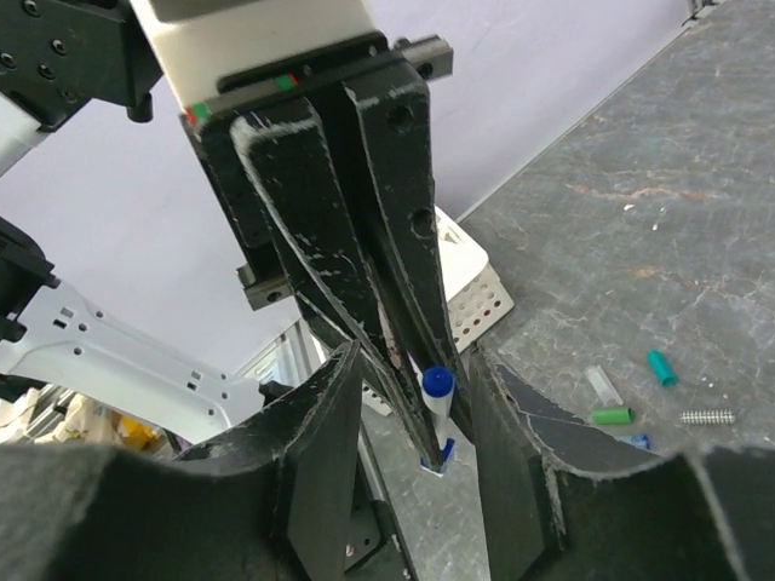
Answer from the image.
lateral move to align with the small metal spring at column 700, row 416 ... 21.1 cm to the right
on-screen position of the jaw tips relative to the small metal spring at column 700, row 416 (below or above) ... above
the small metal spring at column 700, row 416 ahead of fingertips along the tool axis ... 9.3 cm
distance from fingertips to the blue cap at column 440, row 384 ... 2.0 cm
